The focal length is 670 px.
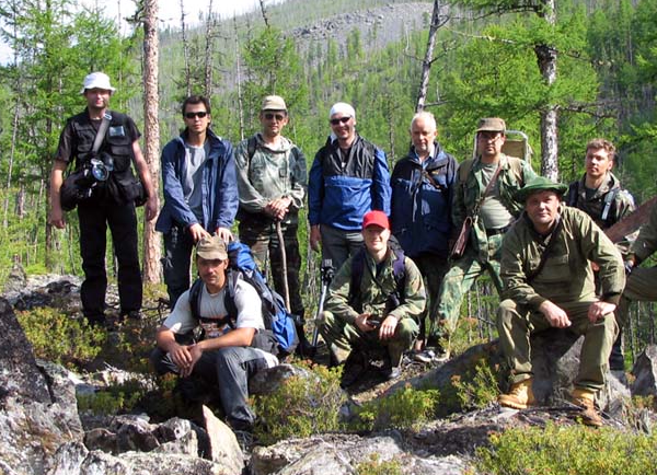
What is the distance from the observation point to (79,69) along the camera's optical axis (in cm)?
1878

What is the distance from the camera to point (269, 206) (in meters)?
6.57

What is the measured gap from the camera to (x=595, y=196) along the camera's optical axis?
651 centimetres

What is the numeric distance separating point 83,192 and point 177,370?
2147 millimetres

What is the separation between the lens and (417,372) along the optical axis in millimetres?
6408

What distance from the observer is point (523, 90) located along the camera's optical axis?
14103 millimetres

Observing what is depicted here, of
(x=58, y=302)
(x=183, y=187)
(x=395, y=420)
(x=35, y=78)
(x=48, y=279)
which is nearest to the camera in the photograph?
(x=395, y=420)

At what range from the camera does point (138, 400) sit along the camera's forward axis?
5510 millimetres

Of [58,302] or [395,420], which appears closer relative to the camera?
[395,420]

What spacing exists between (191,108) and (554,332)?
374 centimetres

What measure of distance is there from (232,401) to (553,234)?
2733mm

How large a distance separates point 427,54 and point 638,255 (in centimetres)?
583

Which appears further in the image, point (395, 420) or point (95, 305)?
point (95, 305)

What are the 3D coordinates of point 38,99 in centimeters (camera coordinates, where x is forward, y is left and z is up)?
(1845, 796, 381)

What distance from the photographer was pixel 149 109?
41.9 ft

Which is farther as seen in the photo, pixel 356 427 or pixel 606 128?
pixel 606 128

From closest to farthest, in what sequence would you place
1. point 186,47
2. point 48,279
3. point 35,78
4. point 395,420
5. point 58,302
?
point 395,420
point 58,302
point 48,279
point 35,78
point 186,47

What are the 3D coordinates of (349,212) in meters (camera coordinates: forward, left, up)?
(6.62, -0.21, 0.24)

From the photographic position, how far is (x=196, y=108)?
6.17 m

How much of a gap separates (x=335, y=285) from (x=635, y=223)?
2.79m

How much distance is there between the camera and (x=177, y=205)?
6205 millimetres

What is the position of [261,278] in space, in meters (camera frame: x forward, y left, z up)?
(5.69, 0.57, -0.35)

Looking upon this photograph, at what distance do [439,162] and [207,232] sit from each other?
7.81ft
